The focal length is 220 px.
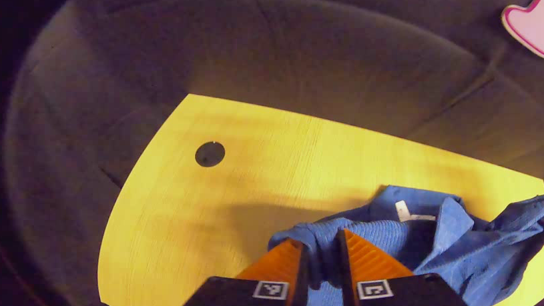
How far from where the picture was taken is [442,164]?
34.6 cm

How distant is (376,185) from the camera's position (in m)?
0.316

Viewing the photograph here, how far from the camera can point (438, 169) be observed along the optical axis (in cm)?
34.0

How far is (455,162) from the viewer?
1.141 ft

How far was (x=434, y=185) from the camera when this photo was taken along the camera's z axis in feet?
1.058
